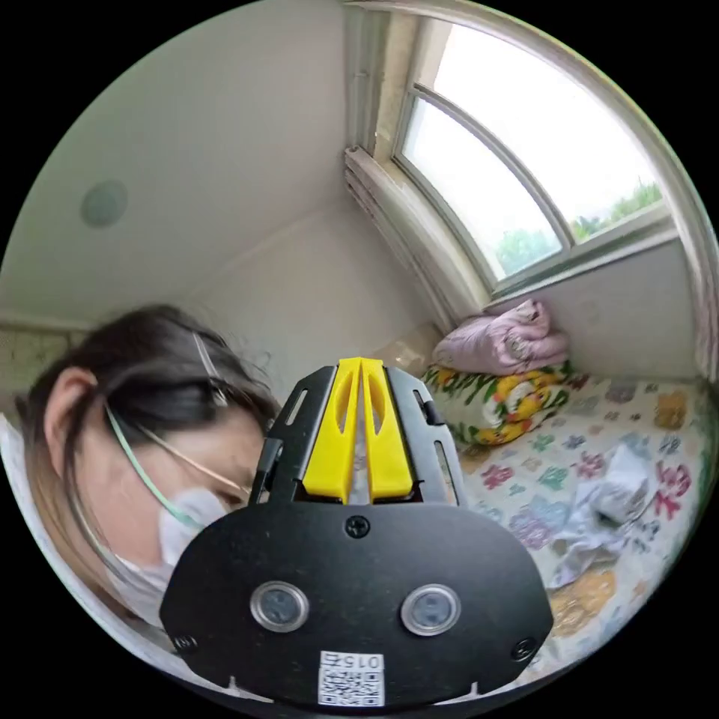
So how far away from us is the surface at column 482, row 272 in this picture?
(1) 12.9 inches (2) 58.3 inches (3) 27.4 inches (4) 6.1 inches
(2)
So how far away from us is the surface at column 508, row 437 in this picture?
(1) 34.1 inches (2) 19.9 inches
(1)
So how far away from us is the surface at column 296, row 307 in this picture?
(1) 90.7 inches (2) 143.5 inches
(1)
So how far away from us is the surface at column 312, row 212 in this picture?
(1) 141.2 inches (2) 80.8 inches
(2)
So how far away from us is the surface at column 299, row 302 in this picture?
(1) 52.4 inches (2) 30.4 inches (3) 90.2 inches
(3)
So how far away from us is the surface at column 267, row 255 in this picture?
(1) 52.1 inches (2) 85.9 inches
(2)
